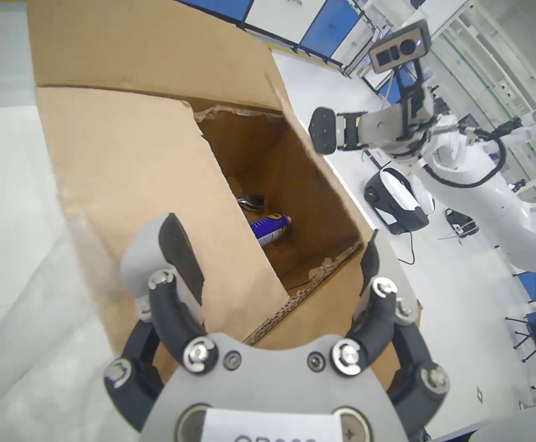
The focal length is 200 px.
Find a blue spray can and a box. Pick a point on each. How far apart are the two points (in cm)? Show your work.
Blue spray can: pixel (270, 227), depth ≈ 33.3 cm
Box: pixel (164, 109), depth ≈ 18.1 cm
Offset in the image plane ≈ 15.1 cm
Depth offset = 33.3 − 18.1 = 15.2 cm
Straight-line distance = √(offset in the image plane² + depth offset²) = √(15.1² + 15.2²) = 21.4 cm
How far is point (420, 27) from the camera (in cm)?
19.8
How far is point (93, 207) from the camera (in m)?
0.12
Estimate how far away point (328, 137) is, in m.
0.26
